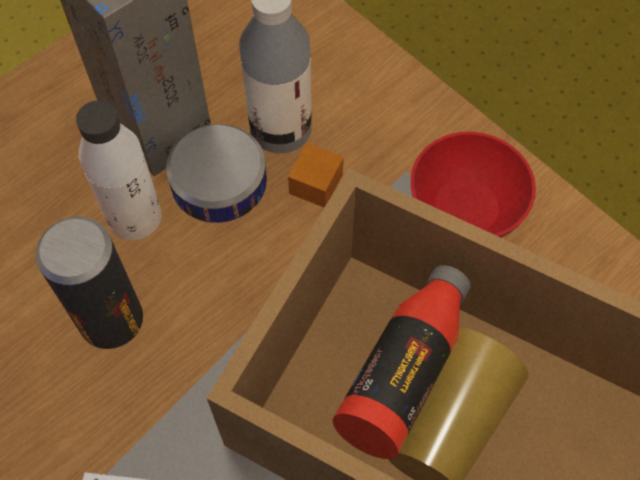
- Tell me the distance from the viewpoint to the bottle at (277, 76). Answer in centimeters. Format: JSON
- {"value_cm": 72.6}
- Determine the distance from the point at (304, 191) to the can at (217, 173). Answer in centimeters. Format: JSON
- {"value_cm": 7.7}
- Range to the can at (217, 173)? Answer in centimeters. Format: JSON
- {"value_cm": 77.5}
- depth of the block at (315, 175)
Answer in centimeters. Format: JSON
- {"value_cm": 78.0}
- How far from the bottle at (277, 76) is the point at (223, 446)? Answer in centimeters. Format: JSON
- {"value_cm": 29.3}
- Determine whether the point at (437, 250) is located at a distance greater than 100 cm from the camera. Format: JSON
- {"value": false}
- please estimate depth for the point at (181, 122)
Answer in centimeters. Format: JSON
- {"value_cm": 78.2}
